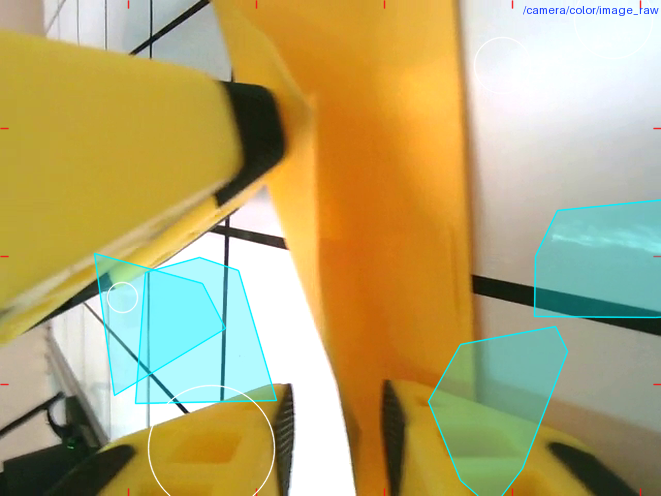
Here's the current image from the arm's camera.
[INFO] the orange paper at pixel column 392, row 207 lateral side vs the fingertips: Right
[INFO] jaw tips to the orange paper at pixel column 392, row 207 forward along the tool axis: 3 centimetres
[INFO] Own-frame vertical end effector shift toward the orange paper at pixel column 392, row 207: Up
